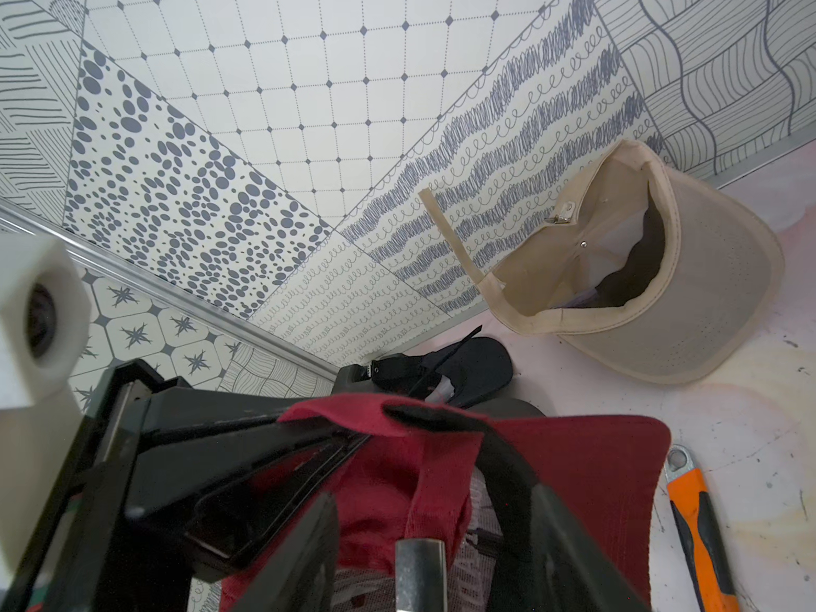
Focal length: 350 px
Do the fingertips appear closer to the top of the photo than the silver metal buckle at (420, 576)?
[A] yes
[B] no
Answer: A
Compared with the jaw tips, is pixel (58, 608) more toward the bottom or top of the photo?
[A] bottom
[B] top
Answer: A
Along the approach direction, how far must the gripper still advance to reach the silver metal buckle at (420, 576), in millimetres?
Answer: 7 millimetres
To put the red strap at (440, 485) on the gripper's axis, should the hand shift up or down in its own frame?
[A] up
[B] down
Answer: B
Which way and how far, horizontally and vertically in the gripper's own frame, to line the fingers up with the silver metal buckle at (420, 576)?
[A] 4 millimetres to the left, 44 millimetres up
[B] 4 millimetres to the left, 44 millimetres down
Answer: B
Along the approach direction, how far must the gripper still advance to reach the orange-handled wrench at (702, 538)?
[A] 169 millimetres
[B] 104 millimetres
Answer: B
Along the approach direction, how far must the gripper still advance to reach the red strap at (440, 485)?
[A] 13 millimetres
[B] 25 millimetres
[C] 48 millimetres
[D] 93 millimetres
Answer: B
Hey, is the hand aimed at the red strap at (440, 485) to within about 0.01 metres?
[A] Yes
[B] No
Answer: B
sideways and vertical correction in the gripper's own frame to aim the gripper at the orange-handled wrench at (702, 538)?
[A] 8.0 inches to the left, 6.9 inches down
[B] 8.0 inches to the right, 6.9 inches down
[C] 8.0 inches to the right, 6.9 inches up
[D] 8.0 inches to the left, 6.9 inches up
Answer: B
